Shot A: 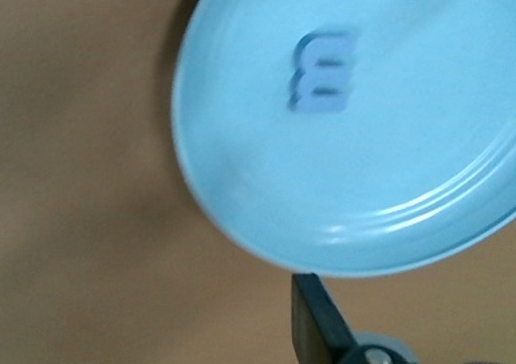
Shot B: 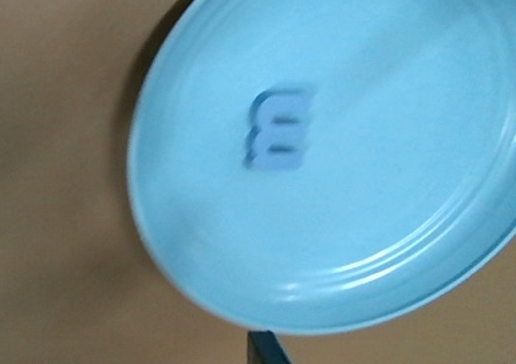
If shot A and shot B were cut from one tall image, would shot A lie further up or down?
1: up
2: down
2: down
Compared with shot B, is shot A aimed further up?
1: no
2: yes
1: no
